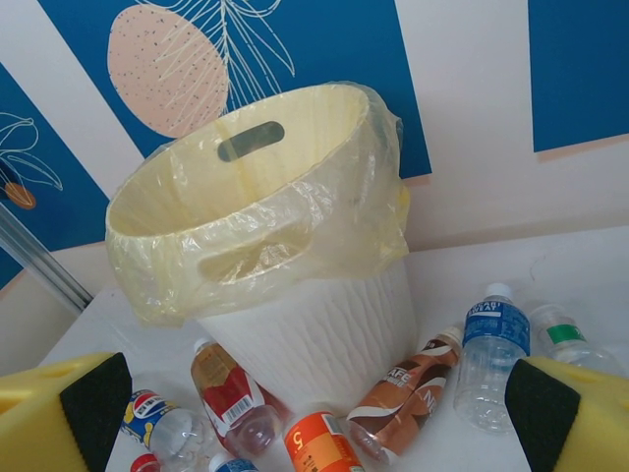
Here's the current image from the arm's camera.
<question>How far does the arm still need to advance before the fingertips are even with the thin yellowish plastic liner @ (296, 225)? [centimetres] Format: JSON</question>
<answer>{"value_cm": 17.1}</answer>
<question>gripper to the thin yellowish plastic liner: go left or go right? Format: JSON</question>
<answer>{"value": "left"}</answer>
